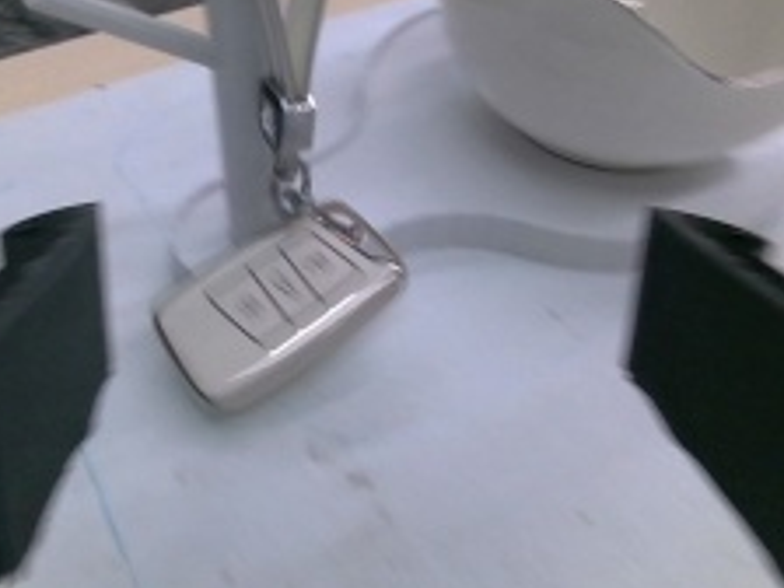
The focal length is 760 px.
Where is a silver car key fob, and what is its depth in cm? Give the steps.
Location: (264, 309)
Endpoints: (183, 366), (379, 236)
Size in pixels = sqrt((379 - 183)**2 + (366 - 236)**2) = 235 px
Real size ~ 7.2 cm
Depth = focal length * real size / size in pixels = 760 * 7.2 / 235 = 23.3 cm
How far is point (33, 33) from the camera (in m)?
1.609
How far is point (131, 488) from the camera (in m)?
0.199
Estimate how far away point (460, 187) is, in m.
0.264
